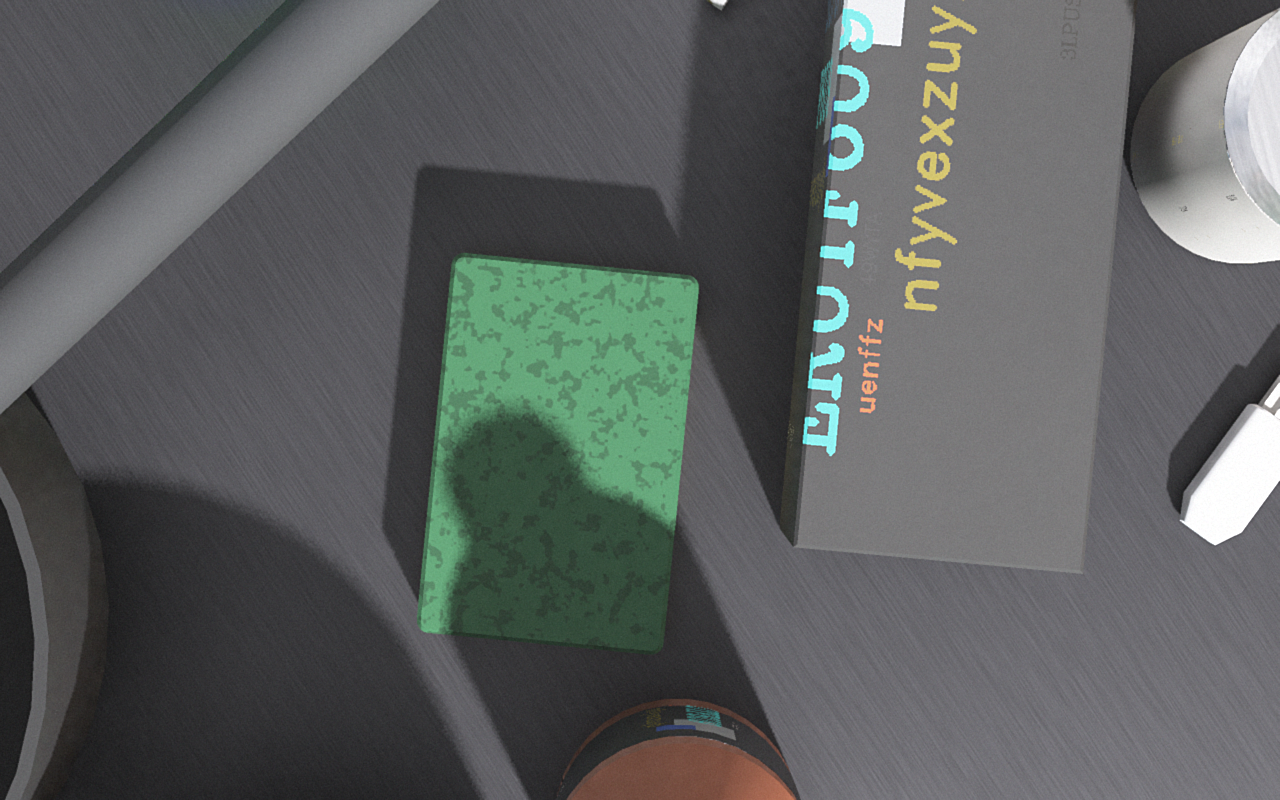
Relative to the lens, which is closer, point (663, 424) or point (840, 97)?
point (840, 97)

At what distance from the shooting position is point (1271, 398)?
0.781 m

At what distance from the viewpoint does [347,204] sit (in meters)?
0.790

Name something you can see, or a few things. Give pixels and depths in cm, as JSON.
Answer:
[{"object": "sponge", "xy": [557, 453], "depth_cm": 76.6}]

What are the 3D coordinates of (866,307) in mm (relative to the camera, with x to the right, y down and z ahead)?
(50, -20, 718)

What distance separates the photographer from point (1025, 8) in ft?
2.353

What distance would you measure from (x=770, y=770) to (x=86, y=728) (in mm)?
175

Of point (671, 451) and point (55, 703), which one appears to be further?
point (671, 451)

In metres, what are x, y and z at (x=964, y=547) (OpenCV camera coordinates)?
(0.071, 0.032, 0.719)

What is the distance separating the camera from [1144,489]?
792mm

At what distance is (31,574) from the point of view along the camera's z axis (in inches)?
27.43

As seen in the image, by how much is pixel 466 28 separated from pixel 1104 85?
162 millimetres

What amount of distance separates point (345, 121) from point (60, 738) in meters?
0.164

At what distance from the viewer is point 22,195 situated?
0.790m

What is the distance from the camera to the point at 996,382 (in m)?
0.719

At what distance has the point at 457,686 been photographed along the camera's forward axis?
79.3 cm

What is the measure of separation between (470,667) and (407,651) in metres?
0.016

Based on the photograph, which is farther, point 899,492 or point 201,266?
point 201,266
